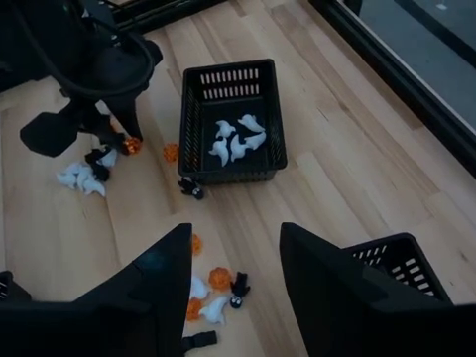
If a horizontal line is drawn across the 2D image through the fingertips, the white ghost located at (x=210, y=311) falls below it.
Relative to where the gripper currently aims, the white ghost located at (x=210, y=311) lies 0.8 centimeters left and 17.4 centimeters down.
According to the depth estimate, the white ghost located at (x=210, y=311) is 31.1 centimeters from the camera.
